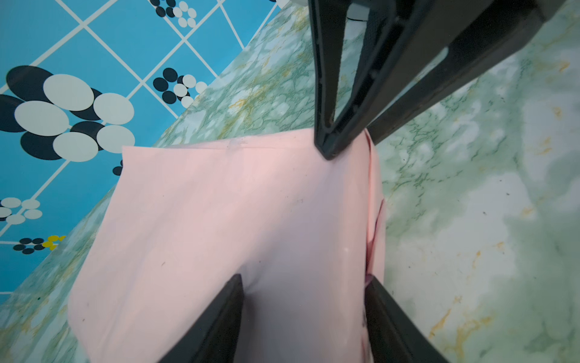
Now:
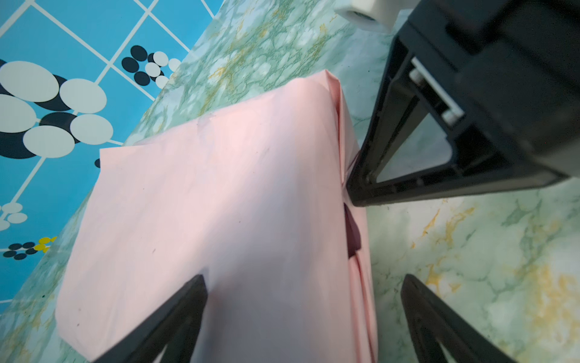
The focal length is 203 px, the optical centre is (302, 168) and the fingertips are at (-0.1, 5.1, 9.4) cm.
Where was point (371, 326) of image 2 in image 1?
out of view
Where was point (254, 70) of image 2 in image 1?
[273, 108]
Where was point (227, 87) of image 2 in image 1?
[245, 120]
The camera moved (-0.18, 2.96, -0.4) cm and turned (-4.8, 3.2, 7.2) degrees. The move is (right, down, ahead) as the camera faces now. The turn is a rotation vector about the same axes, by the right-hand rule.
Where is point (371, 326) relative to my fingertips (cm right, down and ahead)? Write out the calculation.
Match in image 1: out of view, so can't triangulate
Estimated depth ≈ 11.2 cm
Right of the camera ≈ 3.8 cm
Down from the camera ≈ 8.2 cm
From the fingertips = (right, down, depth) − fingertips = (3.8, 8.2, 11.2) − (-0.1, 5.1, 9.4) = (3.9, 3.1, 1.8) cm
Between the fingers? no
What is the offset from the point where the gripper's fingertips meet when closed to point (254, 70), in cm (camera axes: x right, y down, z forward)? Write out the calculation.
Match in image 1: (273, 108)
Lens distortion: small, but non-square pixels can throw off triangulation
Estimated depth ≈ 27.0 cm
Right of the camera ≈ -6.4 cm
Down from the camera ≈ -12.2 cm
From the fingertips = (right, down, depth) − fingertips = (-6.4, -12.2, 27.0) − (-0.1, 5.1, 9.4) = (-6.3, -17.3, 17.6) cm
Between the fingers? no
